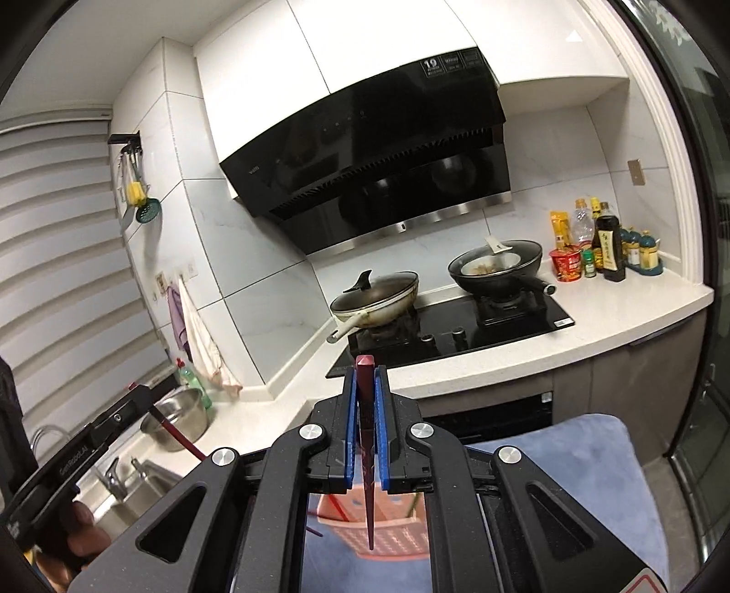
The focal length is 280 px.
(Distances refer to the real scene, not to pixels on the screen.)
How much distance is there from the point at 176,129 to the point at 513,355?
121.5cm

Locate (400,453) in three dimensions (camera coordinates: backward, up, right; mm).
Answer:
(-72, -41, 10)

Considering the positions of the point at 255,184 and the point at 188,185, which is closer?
the point at 188,185

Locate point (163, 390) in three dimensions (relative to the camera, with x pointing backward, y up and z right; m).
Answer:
(-0.916, -0.348, -0.844)

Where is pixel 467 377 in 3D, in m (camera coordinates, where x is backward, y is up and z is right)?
(-0.629, -0.168, 0.238)

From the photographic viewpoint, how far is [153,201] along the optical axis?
2.312ft

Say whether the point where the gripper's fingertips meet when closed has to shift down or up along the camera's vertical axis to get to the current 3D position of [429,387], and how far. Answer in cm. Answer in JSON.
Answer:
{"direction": "down", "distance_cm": 16.3}

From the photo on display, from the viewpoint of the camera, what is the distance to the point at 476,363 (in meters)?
0.658

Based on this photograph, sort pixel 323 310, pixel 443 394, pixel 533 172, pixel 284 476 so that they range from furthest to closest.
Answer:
pixel 323 310
pixel 533 172
pixel 443 394
pixel 284 476

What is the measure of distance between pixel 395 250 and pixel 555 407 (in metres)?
0.854

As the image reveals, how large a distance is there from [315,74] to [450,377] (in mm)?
943

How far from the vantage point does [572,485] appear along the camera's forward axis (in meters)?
0.293

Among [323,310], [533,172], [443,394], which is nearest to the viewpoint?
[443,394]

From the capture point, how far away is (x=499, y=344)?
68.9cm

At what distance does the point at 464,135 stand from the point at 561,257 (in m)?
0.546

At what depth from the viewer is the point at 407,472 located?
0.213 ft

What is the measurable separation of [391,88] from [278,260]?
0.748 m

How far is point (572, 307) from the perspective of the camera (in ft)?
2.260

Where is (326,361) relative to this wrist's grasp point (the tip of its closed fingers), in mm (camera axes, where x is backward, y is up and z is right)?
(-879, -160, -146)

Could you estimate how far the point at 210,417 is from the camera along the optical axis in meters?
0.843

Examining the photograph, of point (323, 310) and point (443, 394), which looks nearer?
point (443, 394)

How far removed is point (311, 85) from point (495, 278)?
2.609 ft

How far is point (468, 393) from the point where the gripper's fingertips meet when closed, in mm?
611

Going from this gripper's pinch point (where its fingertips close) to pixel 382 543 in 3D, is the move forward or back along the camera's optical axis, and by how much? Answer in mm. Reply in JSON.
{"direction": "forward", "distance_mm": 158}

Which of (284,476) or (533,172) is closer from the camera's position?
(284,476)

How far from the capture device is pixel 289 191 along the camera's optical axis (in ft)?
2.816

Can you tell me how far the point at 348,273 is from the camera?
1.271 metres
